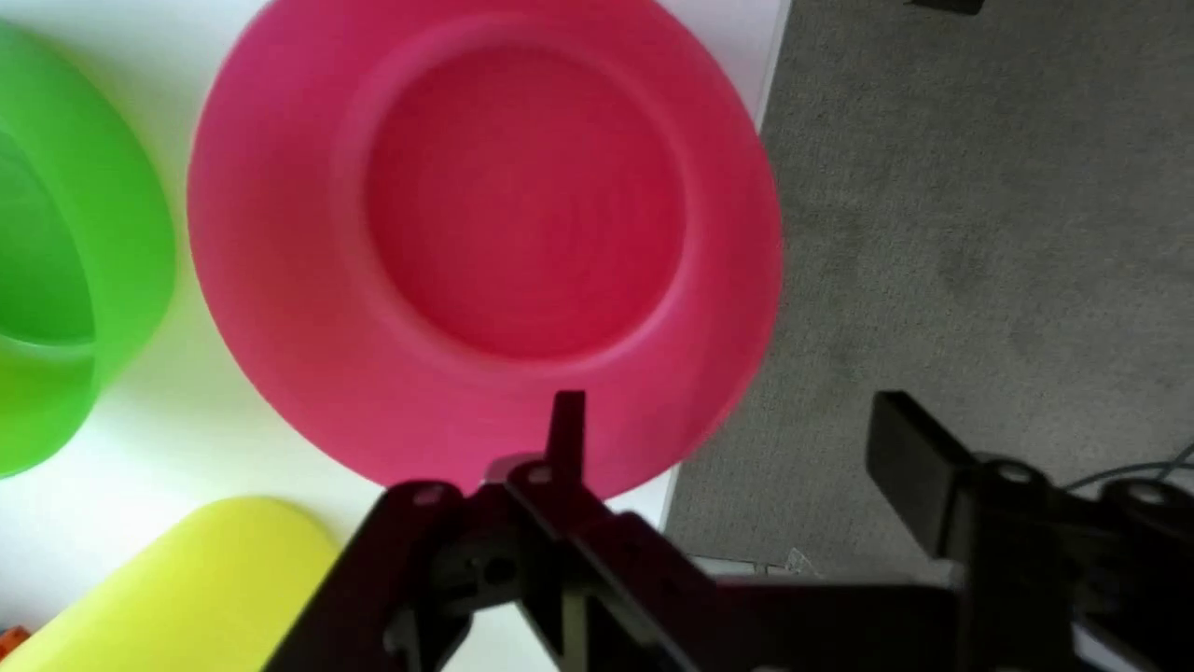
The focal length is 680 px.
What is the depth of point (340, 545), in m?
0.23
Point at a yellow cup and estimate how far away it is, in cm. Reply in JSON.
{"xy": [197, 594], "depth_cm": 18.1}
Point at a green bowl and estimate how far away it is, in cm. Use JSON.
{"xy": [113, 243], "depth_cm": 15.7}
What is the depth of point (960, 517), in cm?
11.1
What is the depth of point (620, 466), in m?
0.18
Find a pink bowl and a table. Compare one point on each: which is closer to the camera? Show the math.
Pink bowl: at (526, 206), depth: about 17.9 cm
Table: at (173, 443), depth: about 21.8 cm
Depths: 17.9 < 21.8
Closer: pink bowl
